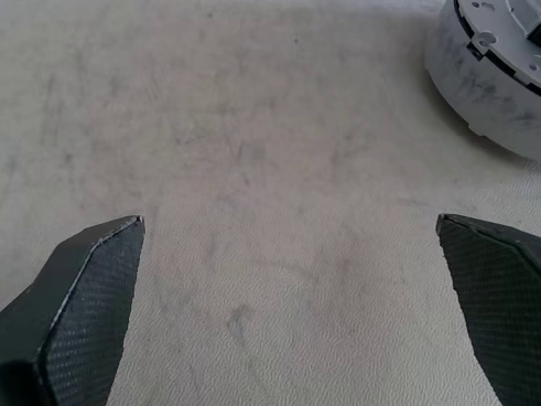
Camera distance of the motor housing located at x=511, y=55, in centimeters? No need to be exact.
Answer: 14 cm
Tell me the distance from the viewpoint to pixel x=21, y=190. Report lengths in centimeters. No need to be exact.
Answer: 12 cm
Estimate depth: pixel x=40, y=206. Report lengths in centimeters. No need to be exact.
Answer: 11 cm
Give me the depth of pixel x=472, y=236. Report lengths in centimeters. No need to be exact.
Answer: 9 cm
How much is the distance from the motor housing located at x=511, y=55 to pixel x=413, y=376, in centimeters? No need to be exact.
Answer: 10 cm
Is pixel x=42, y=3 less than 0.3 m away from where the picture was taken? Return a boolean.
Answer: true
